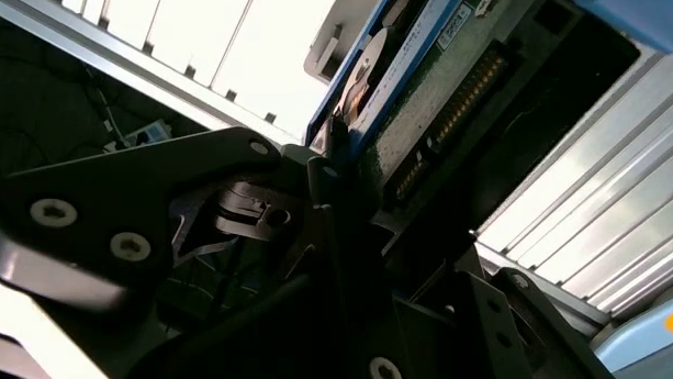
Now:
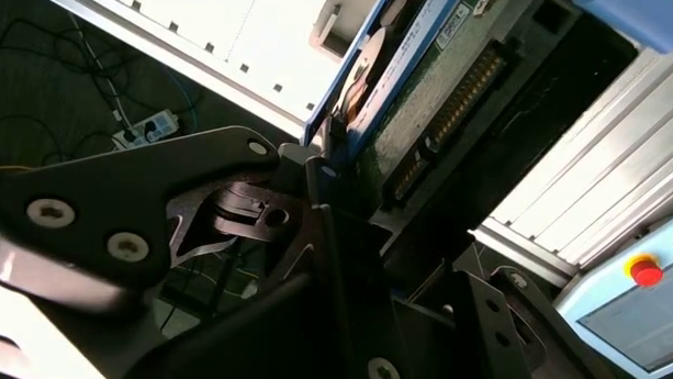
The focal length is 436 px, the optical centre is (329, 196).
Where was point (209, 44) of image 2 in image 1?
[189, 68]
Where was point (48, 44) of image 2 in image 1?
[36, 52]
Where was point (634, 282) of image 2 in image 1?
out of view
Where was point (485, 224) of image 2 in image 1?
hidden
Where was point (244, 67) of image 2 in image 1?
[231, 94]
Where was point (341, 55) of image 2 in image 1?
hidden
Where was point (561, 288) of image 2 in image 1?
[592, 337]
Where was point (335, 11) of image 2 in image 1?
[336, 33]
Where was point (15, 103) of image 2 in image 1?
[2, 114]
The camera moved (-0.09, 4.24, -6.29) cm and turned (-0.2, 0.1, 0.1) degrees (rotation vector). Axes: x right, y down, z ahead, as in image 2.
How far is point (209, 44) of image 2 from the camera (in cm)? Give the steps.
In image 1: (189, 68)
Lens distortion: small
With the camera's turn undone = (189, 68) rotated by (0.2, -0.1, -0.1) degrees = (188, 67)
Shift in y = 67 - 44 = 23 px
Pixels from centre = 67 - 196 = -129 px
Depth = (focal length * move down - pixels from centre * move ahead) / shift = (436 * 4.24 - (-129) * (-6.29)) / 23 = (1848.64 - 811.41) / 23 = 1037.23 / 23 = 45.1 cm
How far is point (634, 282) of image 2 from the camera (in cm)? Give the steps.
In image 1: out of view, so can't triangulate
Depth ~ 51.8 cm
